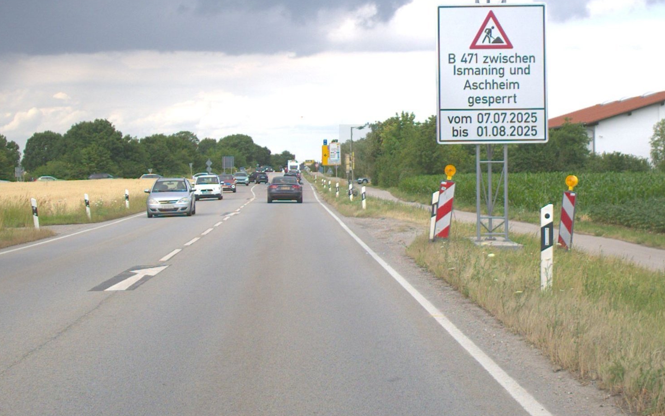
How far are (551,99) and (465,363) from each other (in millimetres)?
16252

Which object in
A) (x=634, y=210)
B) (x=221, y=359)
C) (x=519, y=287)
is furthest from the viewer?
(x=634, y=210)

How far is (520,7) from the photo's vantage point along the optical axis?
27765 mm

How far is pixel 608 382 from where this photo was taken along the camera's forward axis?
10.7 meters

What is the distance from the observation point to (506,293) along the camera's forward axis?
1680 centimetres

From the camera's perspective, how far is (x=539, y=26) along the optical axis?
2778cm

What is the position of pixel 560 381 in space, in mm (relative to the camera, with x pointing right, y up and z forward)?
(1631, -1232, 11103)

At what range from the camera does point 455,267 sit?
21.7 metres

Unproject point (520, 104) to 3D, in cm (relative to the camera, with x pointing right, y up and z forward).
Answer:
(338, 184, 2781)

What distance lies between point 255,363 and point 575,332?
2.73 metres

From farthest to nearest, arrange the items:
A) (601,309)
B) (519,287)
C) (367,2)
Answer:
(367,2) → (519,287) → (601,309)

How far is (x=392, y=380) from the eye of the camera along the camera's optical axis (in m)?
11.2

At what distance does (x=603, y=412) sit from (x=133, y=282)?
1130cm

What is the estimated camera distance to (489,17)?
1094 inches

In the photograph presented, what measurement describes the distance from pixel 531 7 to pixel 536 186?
3449cm

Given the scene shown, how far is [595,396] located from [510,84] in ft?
58.2

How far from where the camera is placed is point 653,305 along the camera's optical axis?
48.1 feet

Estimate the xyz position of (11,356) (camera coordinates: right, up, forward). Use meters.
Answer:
(-2.60, -1.19, 12.48)

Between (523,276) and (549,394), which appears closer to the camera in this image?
(549,394)

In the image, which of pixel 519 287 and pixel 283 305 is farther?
pixel 283 305

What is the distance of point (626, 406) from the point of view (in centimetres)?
975

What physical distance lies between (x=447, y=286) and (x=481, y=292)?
185cm

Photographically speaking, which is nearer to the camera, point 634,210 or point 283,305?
point 283,305
